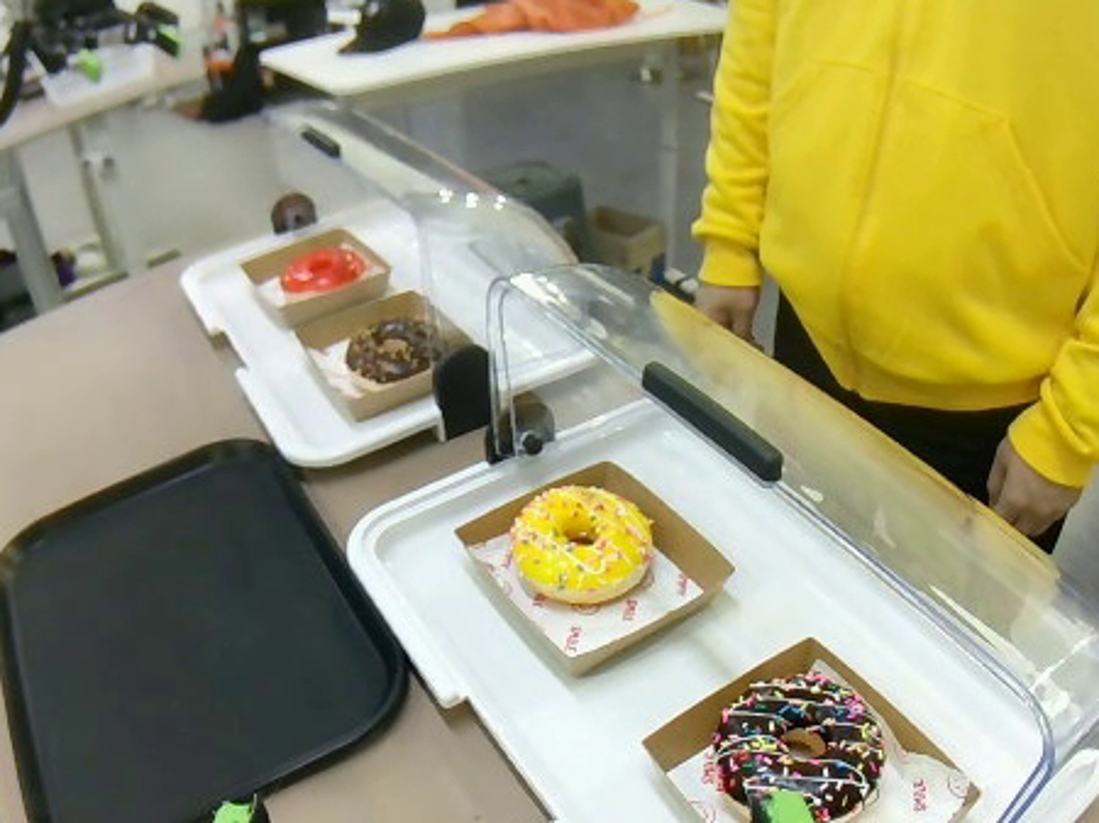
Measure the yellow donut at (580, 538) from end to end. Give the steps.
Real span ≈ 8.8 cm
Edge pixels: (514, 544), (650, 544)
Apparent span = 650 − 514 = 136 px
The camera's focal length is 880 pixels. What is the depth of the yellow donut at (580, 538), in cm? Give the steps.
Distance = focal length × real span / apparent span = 880 × 8.8 / 136 = 56.9 cm
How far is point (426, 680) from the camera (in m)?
0.515
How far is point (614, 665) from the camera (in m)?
0.541
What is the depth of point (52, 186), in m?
2.638
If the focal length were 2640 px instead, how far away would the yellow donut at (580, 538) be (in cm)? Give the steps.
Distance = focal length × real span / apparent span = 2640 × 8.8 / 136 = 170.8 cm
